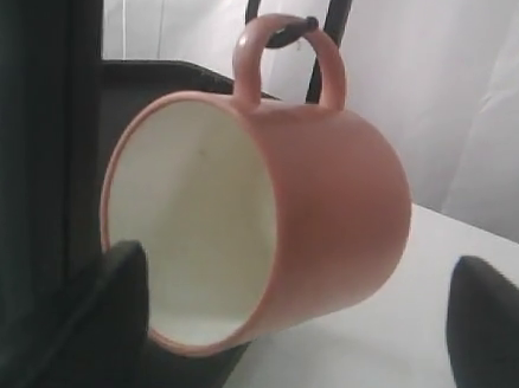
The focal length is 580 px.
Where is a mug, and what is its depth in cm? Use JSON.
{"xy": [292, 243], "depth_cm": 17.5}
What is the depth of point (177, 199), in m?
0.20
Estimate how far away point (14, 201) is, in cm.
13.2
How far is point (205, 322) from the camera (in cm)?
18.5
